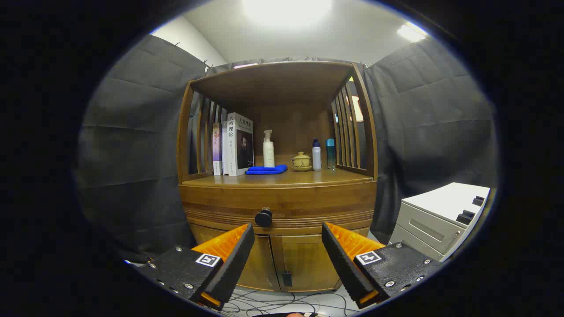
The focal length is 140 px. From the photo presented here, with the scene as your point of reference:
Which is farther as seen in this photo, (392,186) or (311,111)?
(392,186)

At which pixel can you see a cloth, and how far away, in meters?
[266, 170], 0.524 meters

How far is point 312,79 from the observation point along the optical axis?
403 mm

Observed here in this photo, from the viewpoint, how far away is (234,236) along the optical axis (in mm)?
115

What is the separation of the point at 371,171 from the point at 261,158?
1.595 feet

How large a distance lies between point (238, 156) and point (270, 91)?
1.047 ft

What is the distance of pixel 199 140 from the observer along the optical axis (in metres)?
0.439

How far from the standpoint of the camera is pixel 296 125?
2.174 feet

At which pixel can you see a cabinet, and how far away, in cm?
(277, 207), 31.2 cm

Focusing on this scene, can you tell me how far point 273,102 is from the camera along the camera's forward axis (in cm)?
63.1

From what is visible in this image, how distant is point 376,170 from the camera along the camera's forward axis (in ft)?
0.982

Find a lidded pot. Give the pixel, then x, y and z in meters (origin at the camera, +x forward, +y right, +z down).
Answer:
[301, 161], at (0.542, 0.058, -0.013)

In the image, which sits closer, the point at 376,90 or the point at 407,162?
the point at 407,162

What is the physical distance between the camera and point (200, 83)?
347mm

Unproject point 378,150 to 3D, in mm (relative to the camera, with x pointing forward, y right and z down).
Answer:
(1062, 800, -135)

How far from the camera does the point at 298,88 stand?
1.591ft

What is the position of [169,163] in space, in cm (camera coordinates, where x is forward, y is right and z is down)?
(74.4, -78.4, -1.0)

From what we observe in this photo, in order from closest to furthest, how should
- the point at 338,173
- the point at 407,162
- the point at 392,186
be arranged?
the point at 338,173
the point at 407,162
the point at 392,186

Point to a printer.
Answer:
(441, 218)

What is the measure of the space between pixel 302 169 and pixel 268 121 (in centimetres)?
32.5

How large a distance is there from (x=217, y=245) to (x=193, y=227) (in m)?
0.366
